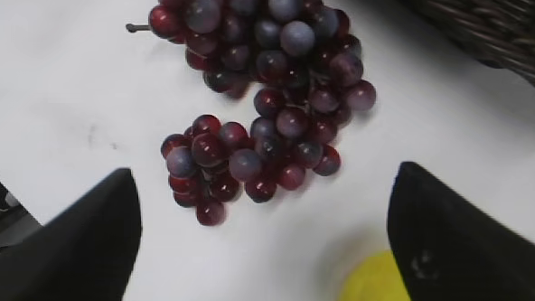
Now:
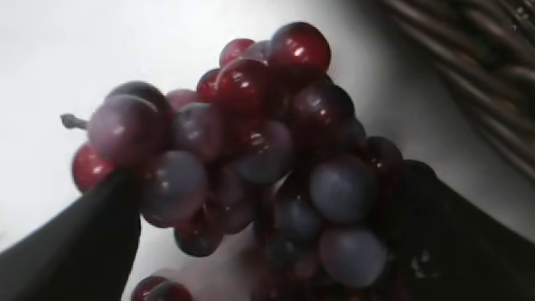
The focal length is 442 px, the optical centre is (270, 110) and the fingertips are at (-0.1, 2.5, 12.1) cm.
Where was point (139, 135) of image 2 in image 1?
out of view
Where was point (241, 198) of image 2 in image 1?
[238, 33]
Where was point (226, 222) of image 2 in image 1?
[234, 61]
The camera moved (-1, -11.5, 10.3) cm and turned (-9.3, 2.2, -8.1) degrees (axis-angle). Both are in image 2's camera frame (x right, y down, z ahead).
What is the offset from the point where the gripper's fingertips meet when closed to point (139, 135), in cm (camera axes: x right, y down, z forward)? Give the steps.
Match in image 1: out of view, so can't triangulate
Estimated depth ~ 11.3 cm
Right of the camera = (x - centre x) * depth / focal length = (139 - 270) * 11.3 / 442 = -3.3 cm
Down from the camera = (y - centre y) * depth / focal length = (135 - 110) * 11.3 / 442 = 0.6 cm
Offset = (right, down, depth) - fingertips = (-3.3, 0.6, 11.3) - (-0.1, 2.5, 12.1) = (-3.2, -1.9, -0.8) cm
If I closed now, would that point be between the fingertips? no
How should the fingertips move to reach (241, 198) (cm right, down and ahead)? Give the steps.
Match in image 1: (238, 33)
Lens distortion: small
With the camera's turn undone = (238, 33) rotated by (9.3, -2.2, 8.1) degrees = (236, -49)
Parallax in y = -49 - 198 = -247 px
Pixels from centre = -49 - 110 = -159 px
Depth = (focal length * move down - pixels from centre * move ahead) / parallax = (442 * (-11.5) - (-159) * 10.3) / (-247) = (-5083 - (-1637.7)) / (-247) = -3445.3 / (-247) = 13.9 cm
Right of the camera = (x - centre x) * depth / focal length = (241 - 270) * 13.9 / 442 = -0.9 cm
Down from the camera = (y - centre y) * depth / focal length = (198 - 110) * 13.9 / 442 = 2.8 cm
Offset = (right, down, depth) - fingertips = (-0.9, 2.8, 13.9) - (-0.1, 2.5, 12.1) = (-0.8, 0.3, 1.8) cm
If I closed now, would that point be between the fingertips? no
